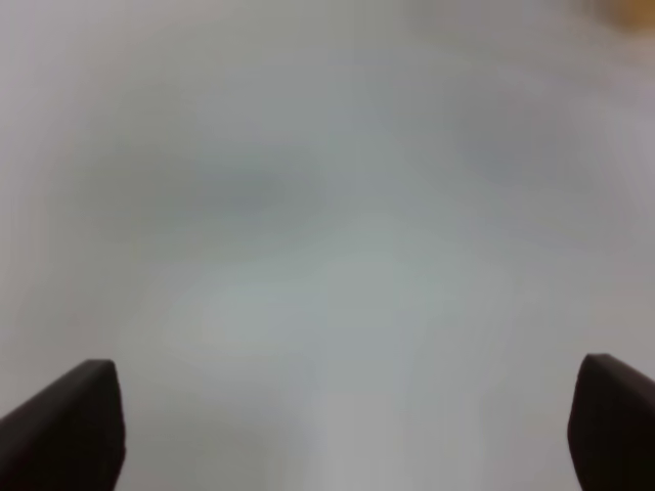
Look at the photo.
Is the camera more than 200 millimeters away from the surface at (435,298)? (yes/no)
yes

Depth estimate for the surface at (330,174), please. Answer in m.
Somewhere near 0.407 meters.

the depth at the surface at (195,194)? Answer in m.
Roughly 0.394 meters from the viewpoint.

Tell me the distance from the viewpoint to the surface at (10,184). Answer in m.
About 0.391 meters from the camera.

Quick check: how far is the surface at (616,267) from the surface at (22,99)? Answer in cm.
Straight line: 40.2 centimeters.

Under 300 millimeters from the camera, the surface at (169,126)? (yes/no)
no

